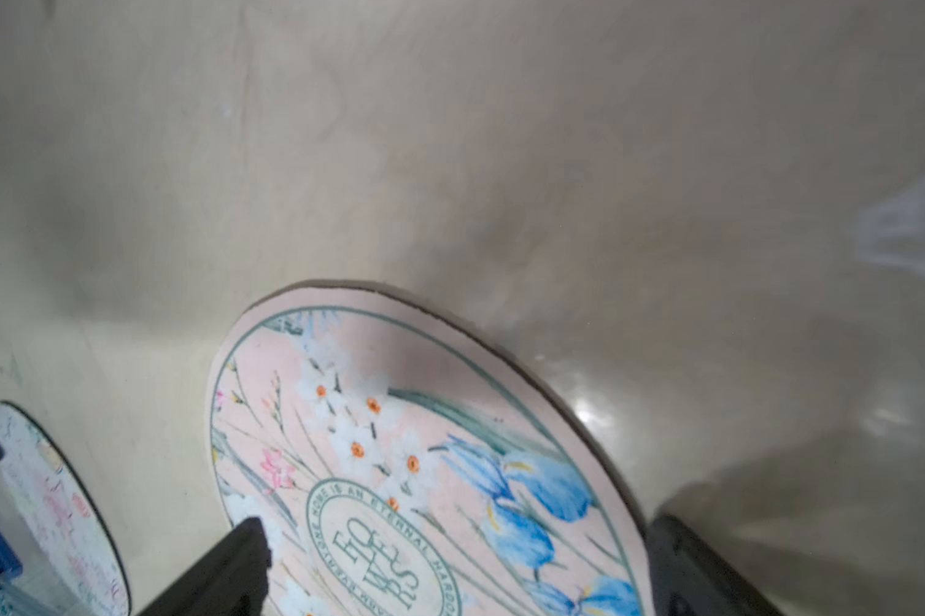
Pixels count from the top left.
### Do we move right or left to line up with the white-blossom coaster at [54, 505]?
left

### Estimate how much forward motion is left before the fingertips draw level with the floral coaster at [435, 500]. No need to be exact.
23 mm

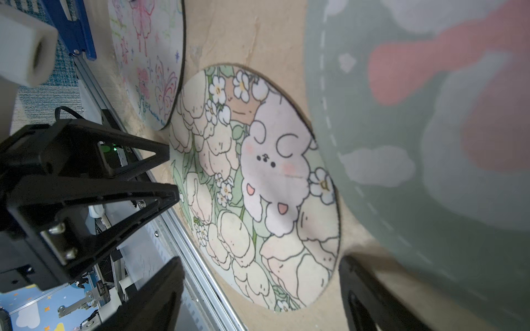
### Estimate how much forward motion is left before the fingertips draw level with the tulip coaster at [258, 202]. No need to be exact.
45 mm

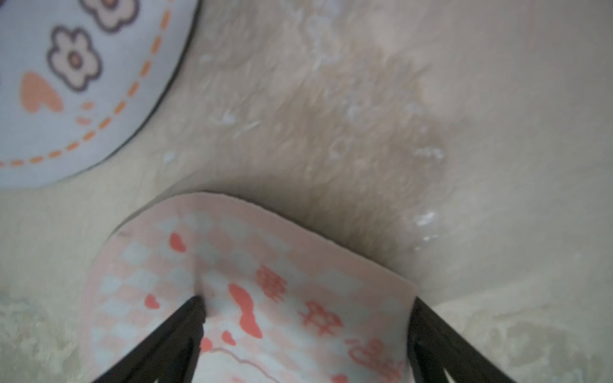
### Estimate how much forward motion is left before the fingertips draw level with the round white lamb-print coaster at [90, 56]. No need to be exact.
14 mm

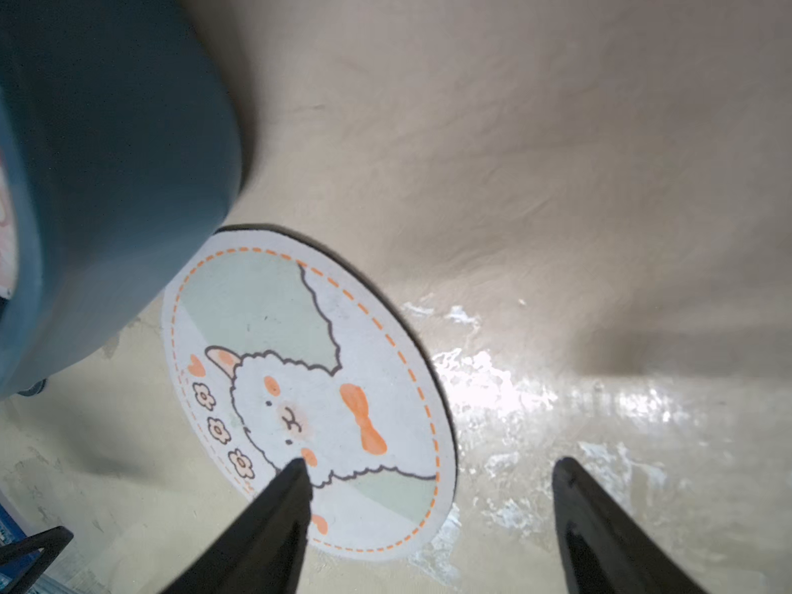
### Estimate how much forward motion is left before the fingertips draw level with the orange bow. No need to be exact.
54 mm

